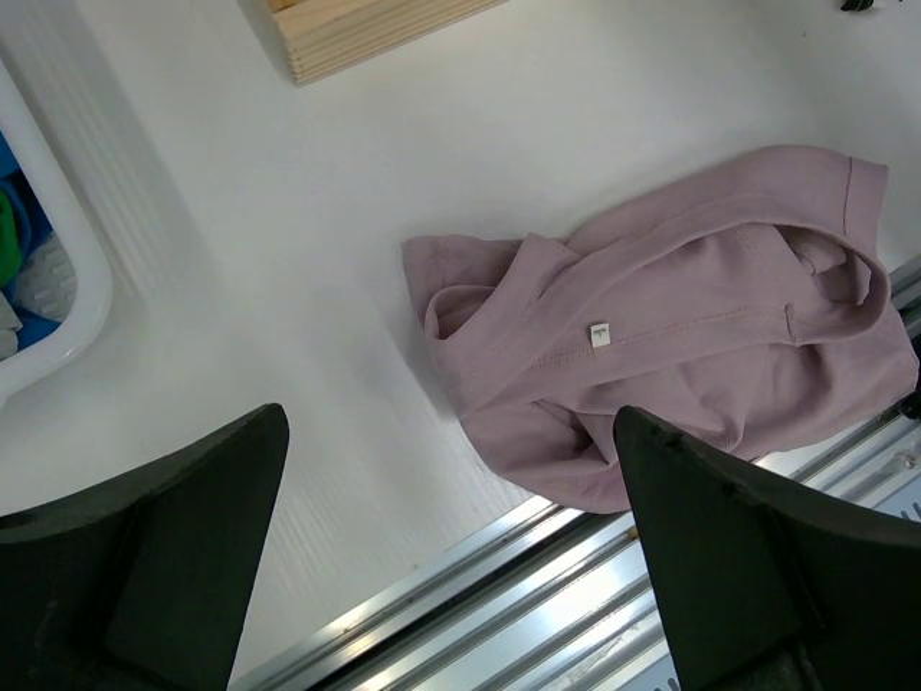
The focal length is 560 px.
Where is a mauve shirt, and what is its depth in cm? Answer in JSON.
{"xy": [677, 331], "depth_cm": 33.7}
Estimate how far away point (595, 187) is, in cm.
38.4
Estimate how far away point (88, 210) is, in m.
0.34
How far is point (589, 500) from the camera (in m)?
0.34
